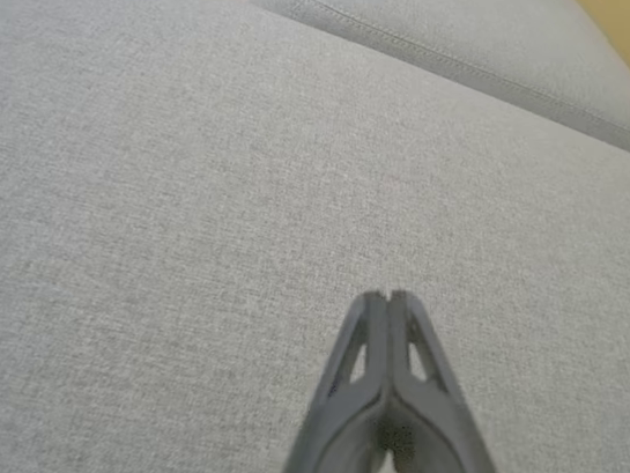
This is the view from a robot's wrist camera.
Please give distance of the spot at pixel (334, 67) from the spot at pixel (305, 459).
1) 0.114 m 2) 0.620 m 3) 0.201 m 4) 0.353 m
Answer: 4) 0.353 m
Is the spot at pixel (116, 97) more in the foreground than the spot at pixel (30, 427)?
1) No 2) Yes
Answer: 1) No
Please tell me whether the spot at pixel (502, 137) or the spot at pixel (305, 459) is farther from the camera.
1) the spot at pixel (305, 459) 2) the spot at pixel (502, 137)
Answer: 2) the spot at pixel (502, 137)
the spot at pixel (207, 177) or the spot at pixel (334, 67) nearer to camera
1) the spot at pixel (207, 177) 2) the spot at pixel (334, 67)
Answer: 1) the spot at pixel (207, 177)
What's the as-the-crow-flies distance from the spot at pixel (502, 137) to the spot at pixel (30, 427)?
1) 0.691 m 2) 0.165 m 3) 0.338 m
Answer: 3) 0.338 m
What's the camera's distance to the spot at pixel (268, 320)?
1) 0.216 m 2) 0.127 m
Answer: 1) 0.216 m
